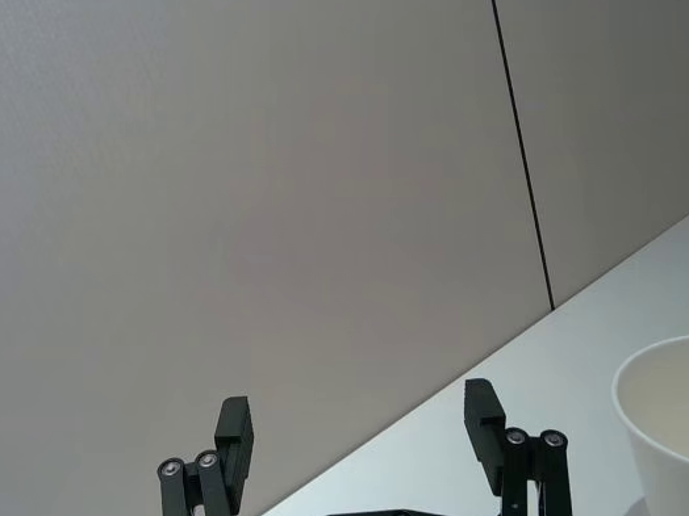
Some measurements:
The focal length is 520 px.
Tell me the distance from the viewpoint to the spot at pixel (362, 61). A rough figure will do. 0.36 m
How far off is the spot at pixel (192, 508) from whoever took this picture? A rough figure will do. 0.15 m
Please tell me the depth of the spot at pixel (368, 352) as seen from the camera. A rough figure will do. 0.41 m
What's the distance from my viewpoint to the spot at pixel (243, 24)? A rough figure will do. 0.32 m
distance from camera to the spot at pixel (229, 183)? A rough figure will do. 0.33 m
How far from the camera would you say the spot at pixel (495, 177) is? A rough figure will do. 0.45 m
